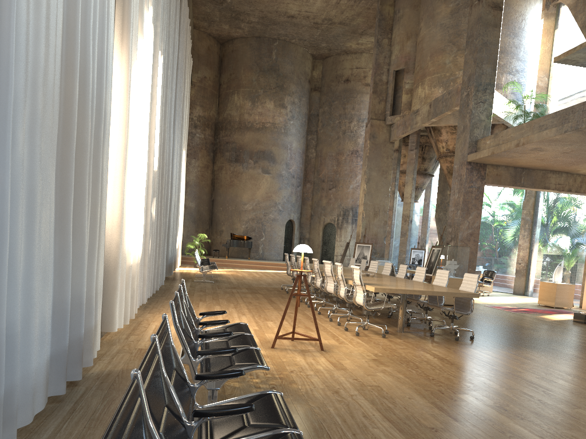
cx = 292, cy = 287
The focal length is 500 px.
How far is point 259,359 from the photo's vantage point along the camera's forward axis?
145 inches

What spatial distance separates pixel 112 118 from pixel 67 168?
8.62 feet

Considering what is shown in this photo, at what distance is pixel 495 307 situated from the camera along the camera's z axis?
13.3 metres

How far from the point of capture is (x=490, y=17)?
1333cm

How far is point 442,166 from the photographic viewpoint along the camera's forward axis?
61.1ft

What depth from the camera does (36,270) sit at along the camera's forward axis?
9.68 ft

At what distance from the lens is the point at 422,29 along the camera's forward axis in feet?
59.0

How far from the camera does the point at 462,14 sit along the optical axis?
54.2 ft

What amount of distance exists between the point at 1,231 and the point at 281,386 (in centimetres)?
275

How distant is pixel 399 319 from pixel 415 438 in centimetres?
468

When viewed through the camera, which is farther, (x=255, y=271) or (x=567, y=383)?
(x=255, y=271)

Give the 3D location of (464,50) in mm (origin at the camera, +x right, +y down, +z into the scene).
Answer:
(5632, -7810, 16525)

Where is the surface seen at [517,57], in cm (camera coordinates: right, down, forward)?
(736, -754, 1648)

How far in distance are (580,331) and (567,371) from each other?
177 inches

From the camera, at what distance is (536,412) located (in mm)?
4274

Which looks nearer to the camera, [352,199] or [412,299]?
[412,299]

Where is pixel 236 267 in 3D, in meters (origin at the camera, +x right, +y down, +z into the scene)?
(-2.66, -0.92, 23.46)

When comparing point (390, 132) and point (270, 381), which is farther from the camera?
point (390, 132)

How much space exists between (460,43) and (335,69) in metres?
11.6

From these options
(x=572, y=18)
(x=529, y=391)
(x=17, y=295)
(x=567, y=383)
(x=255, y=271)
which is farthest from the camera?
(x=572, y=18)

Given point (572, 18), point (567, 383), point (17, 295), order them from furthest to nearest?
point (572, 18) → point (567, 383) → point (17, 295)

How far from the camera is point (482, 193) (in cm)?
1377

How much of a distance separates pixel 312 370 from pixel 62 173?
299cm
